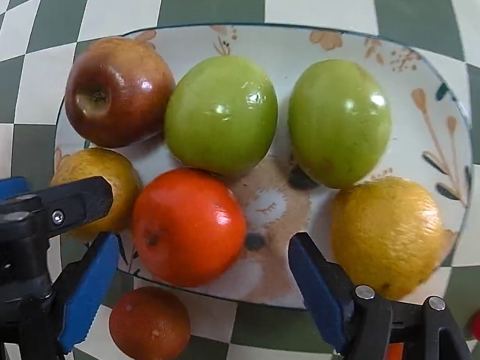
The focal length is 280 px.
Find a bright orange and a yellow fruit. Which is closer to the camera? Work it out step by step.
Bright orange: pixel (187, 221), depth ≈ 11.5 cm
Yellow fruit: pixel (385, 229), depth ≈ 9.0 cm
Compare the depths: 9.0 < 11.5
Answer: yellow fruit
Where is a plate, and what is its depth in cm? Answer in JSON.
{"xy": [427, 151], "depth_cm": 12.4}
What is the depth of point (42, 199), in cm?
8.3
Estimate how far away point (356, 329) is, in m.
0.059
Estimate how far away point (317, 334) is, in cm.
15.4
